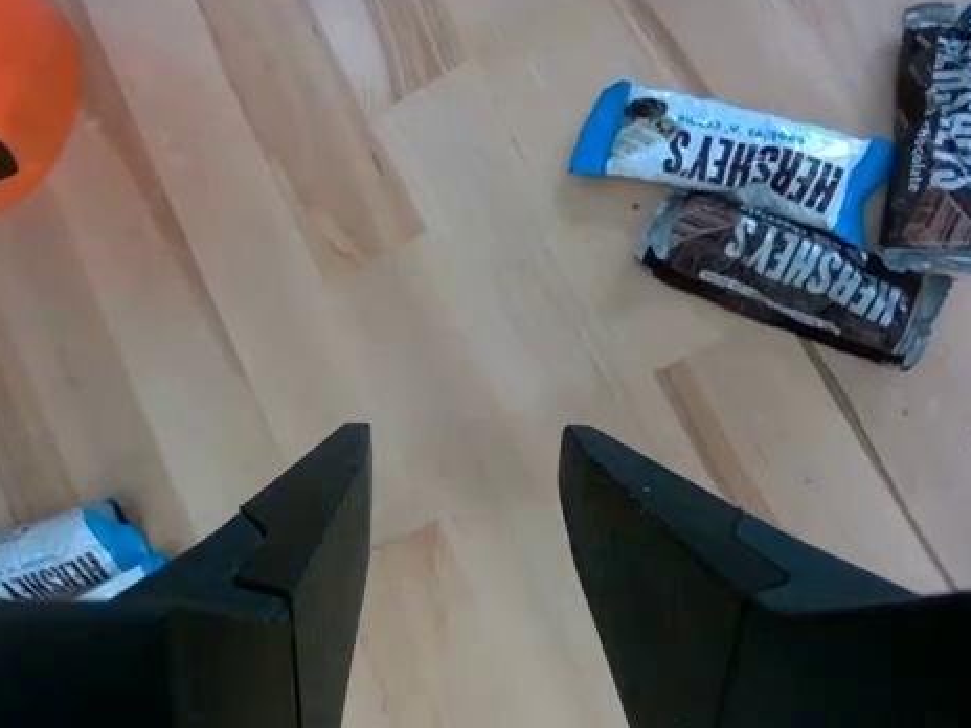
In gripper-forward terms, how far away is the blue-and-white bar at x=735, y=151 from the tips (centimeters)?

11.9

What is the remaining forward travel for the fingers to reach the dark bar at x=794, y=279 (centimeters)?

10.0

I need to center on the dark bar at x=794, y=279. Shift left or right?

right

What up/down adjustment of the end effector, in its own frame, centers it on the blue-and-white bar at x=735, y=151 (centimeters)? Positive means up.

3.9

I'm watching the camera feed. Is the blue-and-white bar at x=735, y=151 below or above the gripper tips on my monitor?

Above.

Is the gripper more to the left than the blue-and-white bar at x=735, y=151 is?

Yes.

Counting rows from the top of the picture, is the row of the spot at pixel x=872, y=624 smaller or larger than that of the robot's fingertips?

Larger.

